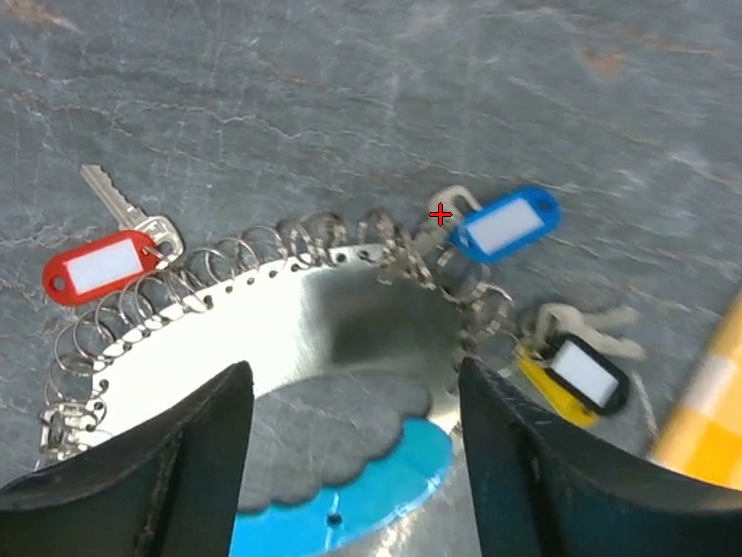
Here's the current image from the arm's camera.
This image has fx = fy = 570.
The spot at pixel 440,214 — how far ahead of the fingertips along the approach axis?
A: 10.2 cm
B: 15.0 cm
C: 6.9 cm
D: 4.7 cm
A: 10.2 cm
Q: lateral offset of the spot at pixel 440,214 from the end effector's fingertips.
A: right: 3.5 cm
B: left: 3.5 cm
A: right: 3.5 cm
